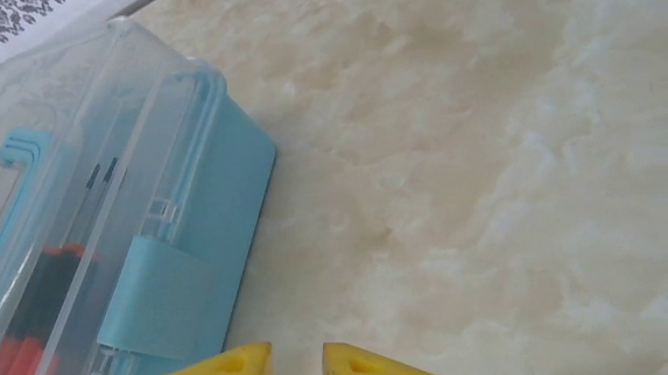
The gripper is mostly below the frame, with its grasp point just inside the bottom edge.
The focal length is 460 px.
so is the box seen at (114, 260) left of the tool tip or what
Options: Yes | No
Yes
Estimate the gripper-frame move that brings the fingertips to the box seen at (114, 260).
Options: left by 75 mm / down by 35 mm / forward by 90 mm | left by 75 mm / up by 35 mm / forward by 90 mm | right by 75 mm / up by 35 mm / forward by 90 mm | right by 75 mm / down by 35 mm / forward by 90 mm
left by 75 mm / down by 35 mm / forward by 90 mm
